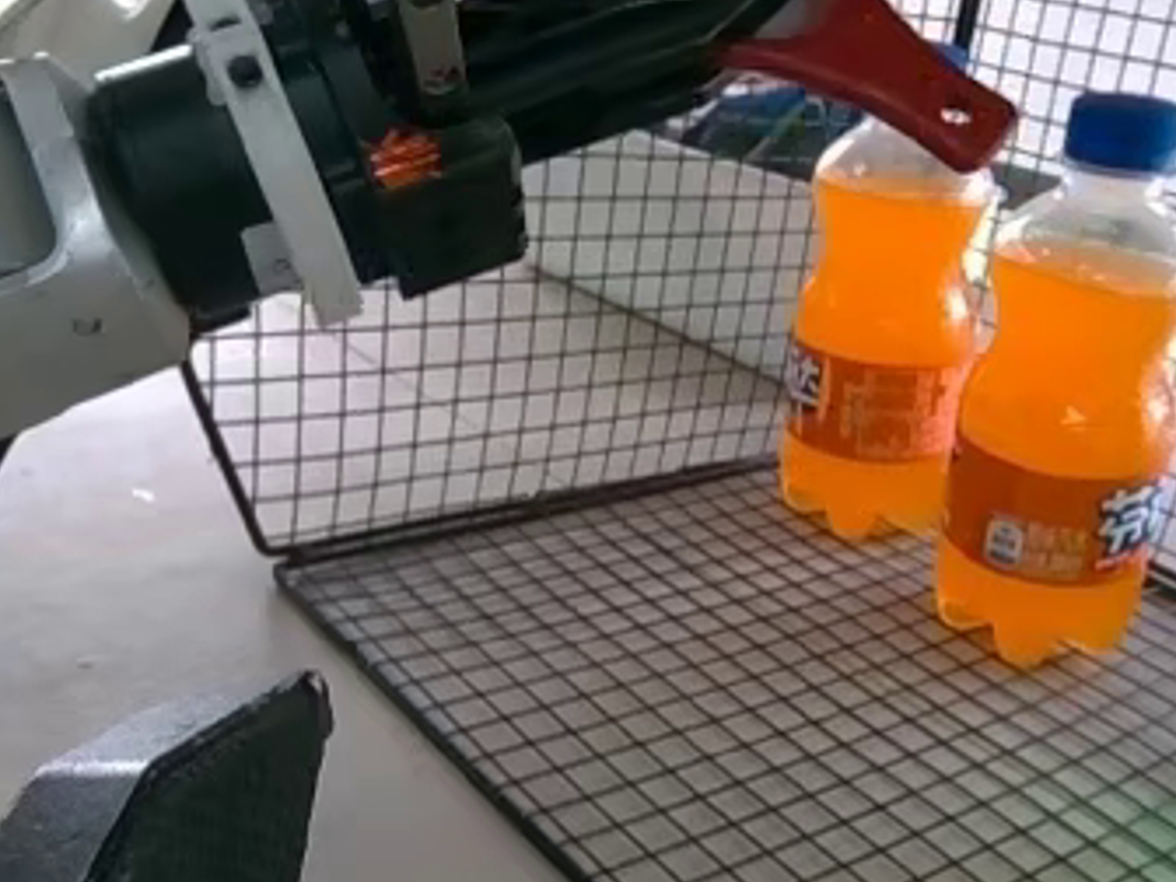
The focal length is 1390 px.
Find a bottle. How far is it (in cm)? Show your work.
Location: (1062, 453)
Edges: (1023, 667), (1127, 95)
Apparent span = sqrt((1127 - 1023)^2 + (667 - 95)^2) = 581 px
Actual span: about 16.4 cm
Distance = focal length * actual span / apparent span = 1390 * 16.4 / 581 = 39.2 cm
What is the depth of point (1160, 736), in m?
0.394
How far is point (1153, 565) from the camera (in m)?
0.497
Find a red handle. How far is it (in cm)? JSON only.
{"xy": [852, 50], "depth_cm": 28.9}
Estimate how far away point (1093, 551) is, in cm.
39.6
